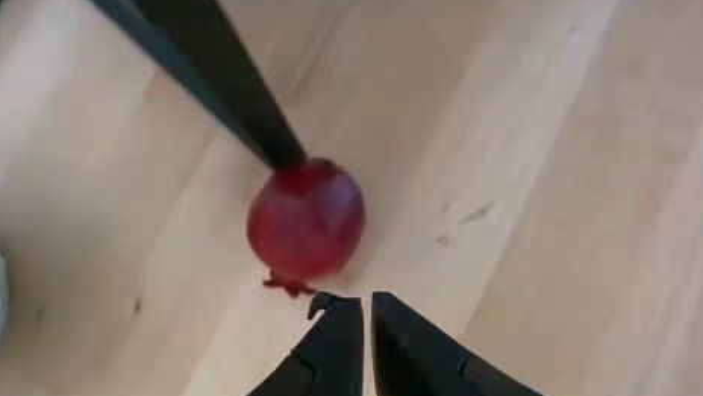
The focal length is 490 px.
**The spot at (85, 29) vs the spot at (176, 46): is the first one nearer the camera?**
Nope

**If I'm looking through this camera, how far away is the spot at (668, 116) in inches?**
8.4 inches

**Tell me if the spot at (205, 79) is farther away than the spot at (502, 102).**
Nope

**Depth reading at the spot at (428, 117) in inches?**
8.8 inches

**At what distance from the camera does the spot at (158, 211) appear in inches?**
9.0 inches

**What's the as-the-crow-flies distance from the spot at (158, 211) to the spot at (428, 117) in inches?**
5.2 inches

